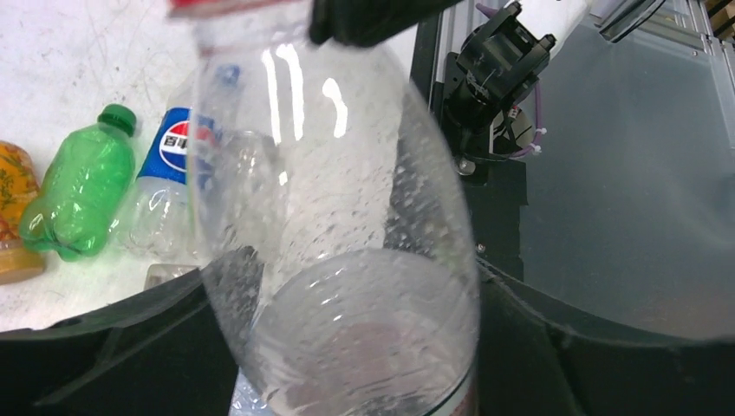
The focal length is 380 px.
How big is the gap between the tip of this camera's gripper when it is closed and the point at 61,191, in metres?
0.289

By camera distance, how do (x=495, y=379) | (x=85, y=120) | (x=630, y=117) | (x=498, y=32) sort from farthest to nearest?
(x=630, y=117) → (x=85, y=120) → (x=498, y=32) → (x=495, y=379)

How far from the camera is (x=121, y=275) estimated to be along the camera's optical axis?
1.142 ft

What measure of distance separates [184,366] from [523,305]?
3.30 inches

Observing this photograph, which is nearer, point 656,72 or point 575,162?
point 575,162

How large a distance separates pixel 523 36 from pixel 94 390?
406mm

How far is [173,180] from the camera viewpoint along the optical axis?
1.088ft

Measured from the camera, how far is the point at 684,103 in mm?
616

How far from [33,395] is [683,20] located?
1.004 metres

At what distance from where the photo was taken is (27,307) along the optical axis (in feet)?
1.062

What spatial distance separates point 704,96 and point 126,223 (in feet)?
2.863

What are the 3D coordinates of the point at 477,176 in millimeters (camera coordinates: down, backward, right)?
(-45, -470, 140)

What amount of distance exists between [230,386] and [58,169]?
30.1cm

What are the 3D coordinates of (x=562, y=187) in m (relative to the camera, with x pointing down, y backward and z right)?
(-0.033, -0.494, 0.260)

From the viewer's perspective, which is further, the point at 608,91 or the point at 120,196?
the point at 608,91

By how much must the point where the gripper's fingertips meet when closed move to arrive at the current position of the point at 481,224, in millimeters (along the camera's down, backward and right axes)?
(-3, -298, 143)

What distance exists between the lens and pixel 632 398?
54mm

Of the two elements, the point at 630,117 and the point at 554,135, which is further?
the point at 630,117

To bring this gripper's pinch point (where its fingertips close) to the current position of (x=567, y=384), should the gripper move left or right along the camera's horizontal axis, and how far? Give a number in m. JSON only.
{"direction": "right", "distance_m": 0.040}

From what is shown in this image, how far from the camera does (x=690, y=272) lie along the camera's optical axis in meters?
0.491

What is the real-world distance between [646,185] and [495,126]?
0.239m

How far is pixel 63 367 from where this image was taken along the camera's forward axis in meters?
0.056

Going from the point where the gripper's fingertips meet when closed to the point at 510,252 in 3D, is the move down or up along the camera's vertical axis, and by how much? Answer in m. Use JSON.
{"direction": "down", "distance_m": 0.030}

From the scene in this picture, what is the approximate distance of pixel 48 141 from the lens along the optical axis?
1.232 ft

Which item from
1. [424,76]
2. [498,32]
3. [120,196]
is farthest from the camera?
[424,76]

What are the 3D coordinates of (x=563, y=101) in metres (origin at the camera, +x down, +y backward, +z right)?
(-0.165, -0.552, 0.295)

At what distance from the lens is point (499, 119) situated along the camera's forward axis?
1.681 ft
